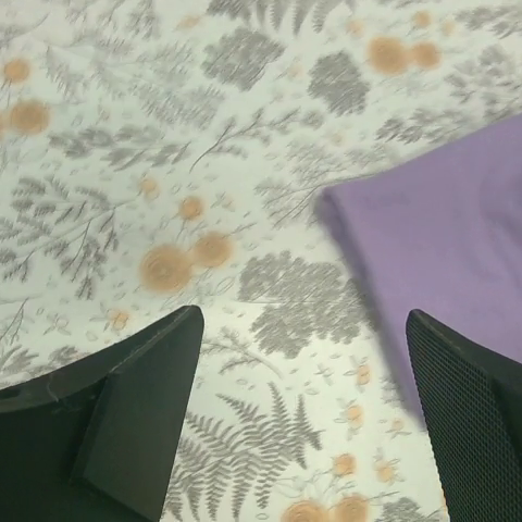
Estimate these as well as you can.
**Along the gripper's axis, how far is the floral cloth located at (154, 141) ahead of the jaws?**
221 millimetres

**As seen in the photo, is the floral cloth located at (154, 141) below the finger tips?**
No

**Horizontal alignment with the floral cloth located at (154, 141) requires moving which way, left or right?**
Left

